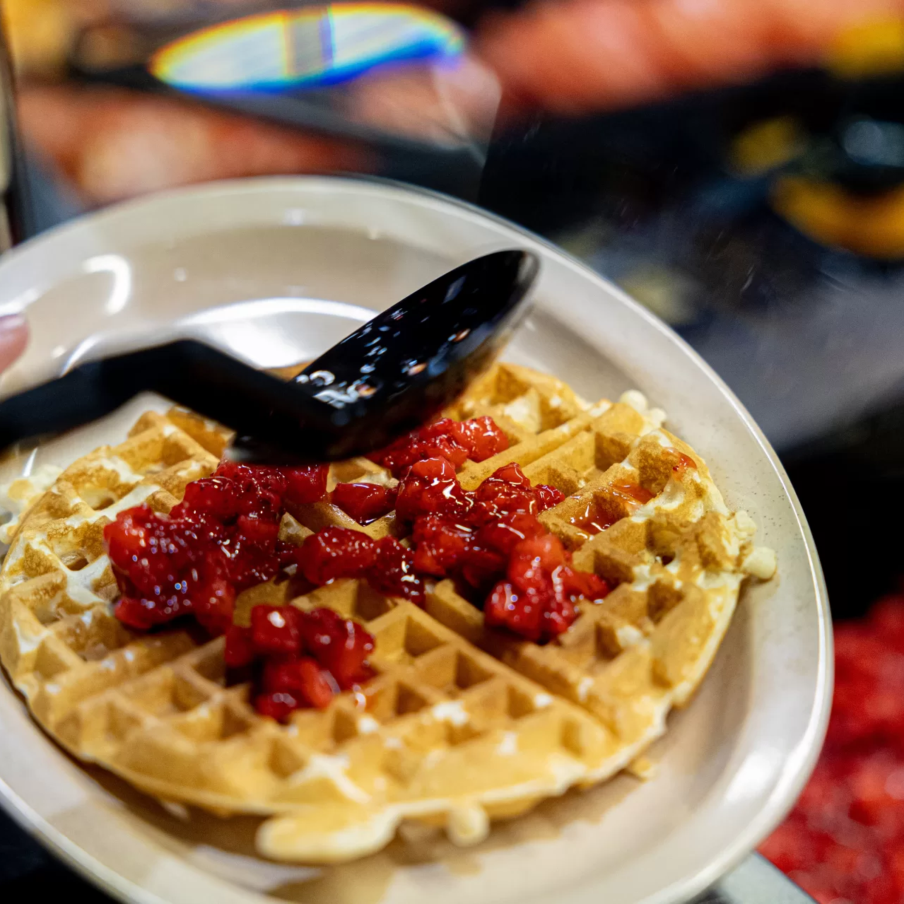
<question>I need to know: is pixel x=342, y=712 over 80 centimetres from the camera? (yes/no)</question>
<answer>No</answer>
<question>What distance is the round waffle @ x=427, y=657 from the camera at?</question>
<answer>35.2 centimetres</answer>
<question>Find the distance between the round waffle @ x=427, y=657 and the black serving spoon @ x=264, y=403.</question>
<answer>7.8 centimetres</answer>
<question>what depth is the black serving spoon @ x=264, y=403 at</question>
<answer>32.5 centimetres</answer>
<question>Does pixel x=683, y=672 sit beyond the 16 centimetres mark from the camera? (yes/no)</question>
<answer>Yes</answer>
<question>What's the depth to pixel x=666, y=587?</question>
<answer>36.9 centimetres</answer>
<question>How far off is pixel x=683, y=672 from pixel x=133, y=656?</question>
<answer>13.7 centimetres</answer>
